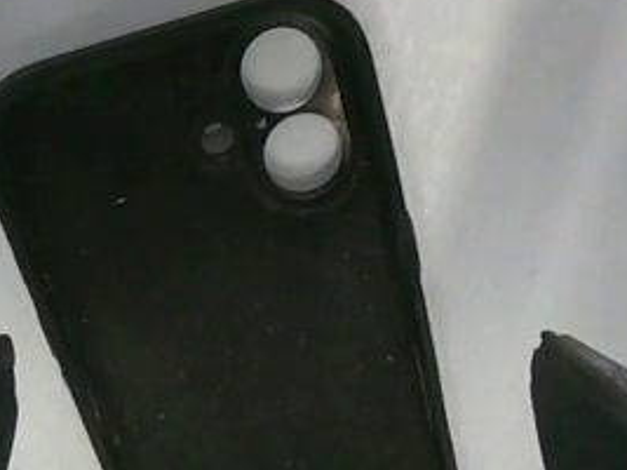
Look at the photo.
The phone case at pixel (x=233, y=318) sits 194 mm from the camera.
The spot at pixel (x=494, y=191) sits 201 mm from the camera.
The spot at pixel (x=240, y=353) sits 197 mm from the camera.
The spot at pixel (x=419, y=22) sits 183 mm from the camera.
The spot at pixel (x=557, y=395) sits 139 mm from the camera.
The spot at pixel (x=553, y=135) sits 199 mm from the camera.
